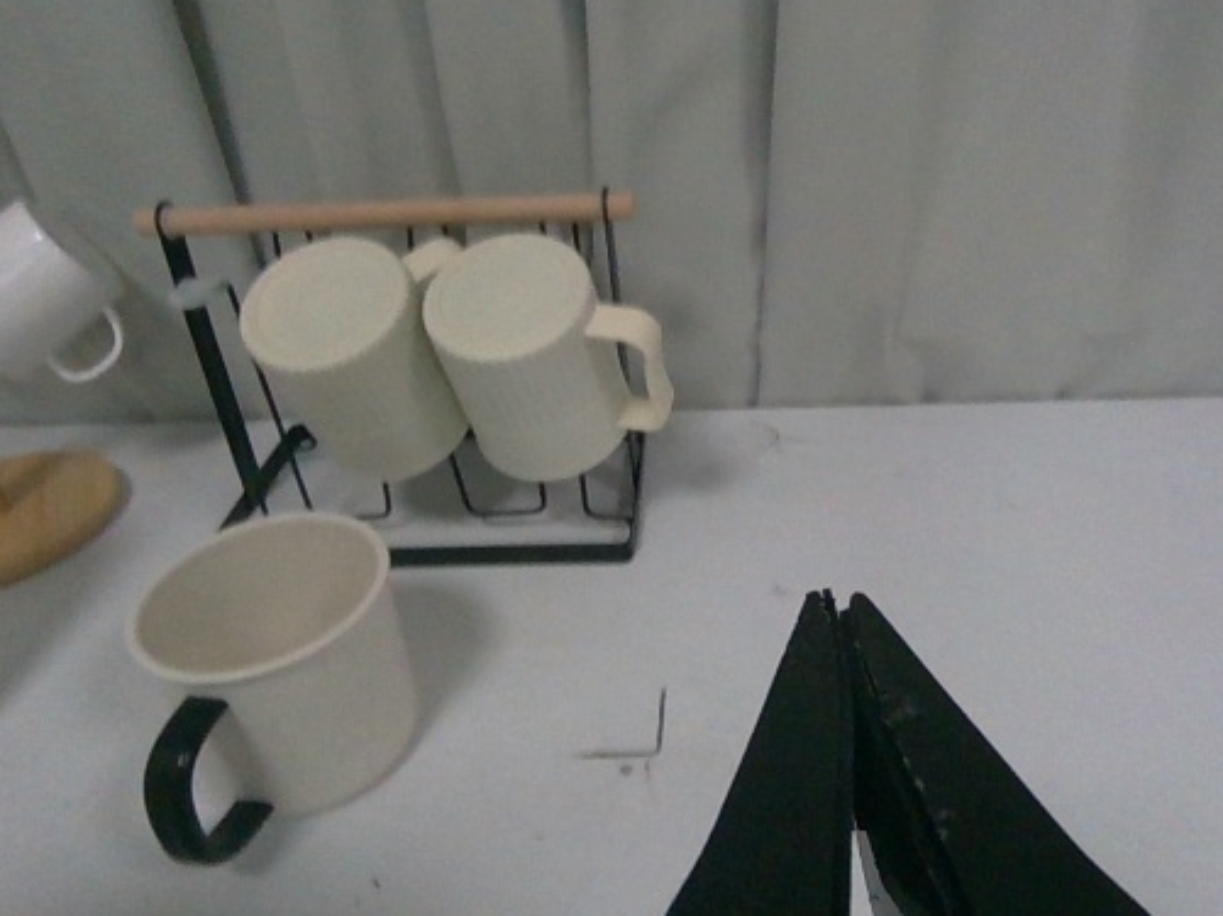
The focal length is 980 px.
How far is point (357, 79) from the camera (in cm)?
48.9
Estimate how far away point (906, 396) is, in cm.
62.6
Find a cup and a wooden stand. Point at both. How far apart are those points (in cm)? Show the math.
Cup: pixel (269, 631), depth ≈ 41.4 cm
Wooden stand: pixel (20, 514), depth ≈ 53.1 cm
Offset in the image plane ≈ 19.6 cm
Depth offset = 53.1 − 41.4 = 11.7 cm
Straight-line distance = √(offset in the image plane² + depth offset²) = √(19.6² + 11.7²) = 22.8 cm
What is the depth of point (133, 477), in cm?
58.2
